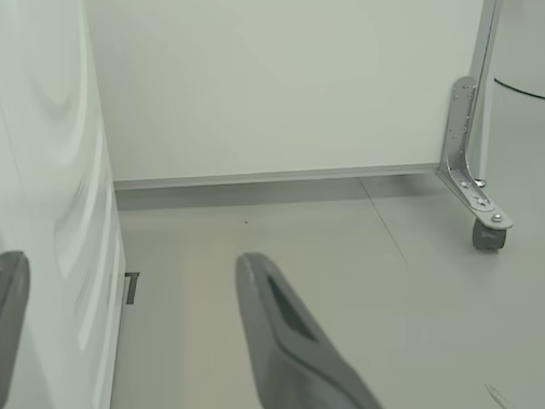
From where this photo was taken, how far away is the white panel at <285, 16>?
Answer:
909 mm, roughly.
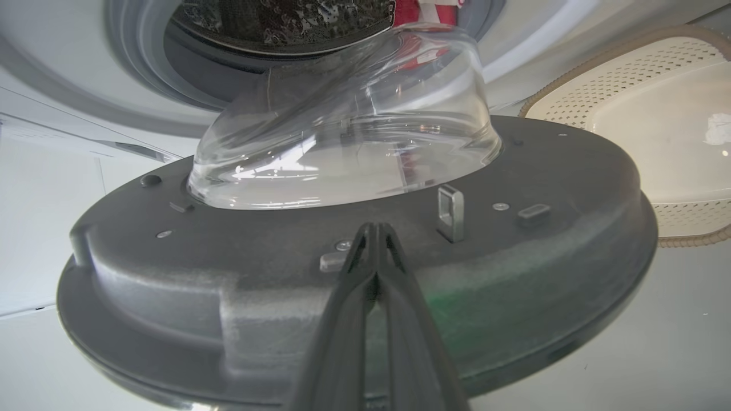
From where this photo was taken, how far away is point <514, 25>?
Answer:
263 mm, roughly.
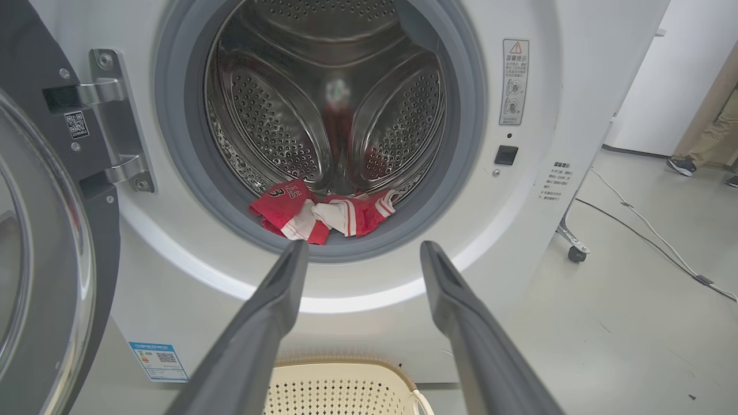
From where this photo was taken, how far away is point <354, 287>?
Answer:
400 mm, roughly.
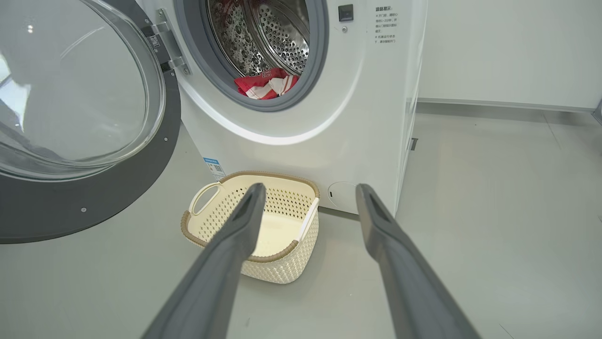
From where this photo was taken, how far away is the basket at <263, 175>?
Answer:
632 mm, roughly.
